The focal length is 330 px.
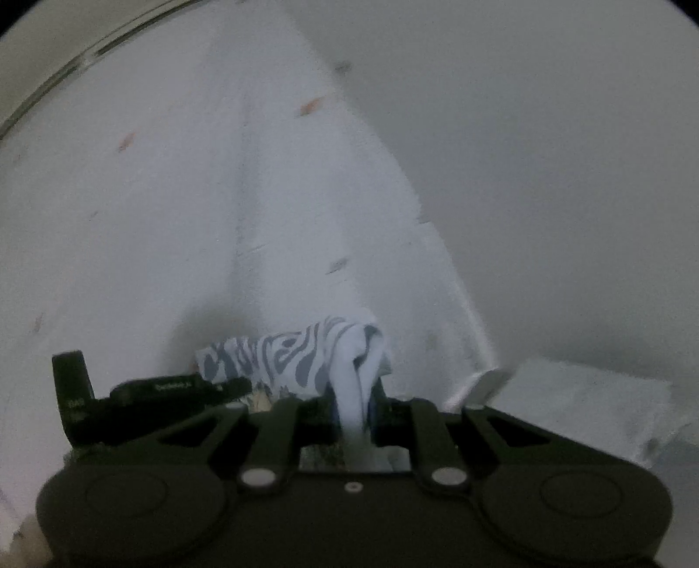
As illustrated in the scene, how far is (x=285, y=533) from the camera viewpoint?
4.0cm

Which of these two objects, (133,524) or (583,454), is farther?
(583,454)

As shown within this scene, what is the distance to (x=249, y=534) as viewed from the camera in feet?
0.13

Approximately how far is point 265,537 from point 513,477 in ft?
0.15

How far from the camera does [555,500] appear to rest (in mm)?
42

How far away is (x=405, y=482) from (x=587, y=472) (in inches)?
1.51

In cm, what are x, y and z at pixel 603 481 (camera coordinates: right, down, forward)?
(4.9, 3.5, 4.2)

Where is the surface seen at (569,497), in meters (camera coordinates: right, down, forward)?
(0.039, 0.035, 0.041)

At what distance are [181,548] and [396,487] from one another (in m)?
0.04

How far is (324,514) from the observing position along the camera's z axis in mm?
45

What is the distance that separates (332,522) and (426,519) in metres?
0.01

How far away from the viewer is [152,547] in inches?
1.21

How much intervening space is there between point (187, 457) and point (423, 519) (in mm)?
50

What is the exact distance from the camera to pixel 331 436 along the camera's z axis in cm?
9.3

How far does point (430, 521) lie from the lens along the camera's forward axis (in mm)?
43

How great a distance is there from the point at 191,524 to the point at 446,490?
1.76 inches

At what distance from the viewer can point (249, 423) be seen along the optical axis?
8.3 centimetres

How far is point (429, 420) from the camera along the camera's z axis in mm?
85

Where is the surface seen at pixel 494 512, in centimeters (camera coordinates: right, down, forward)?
(2.3, 3.5, 4.3)
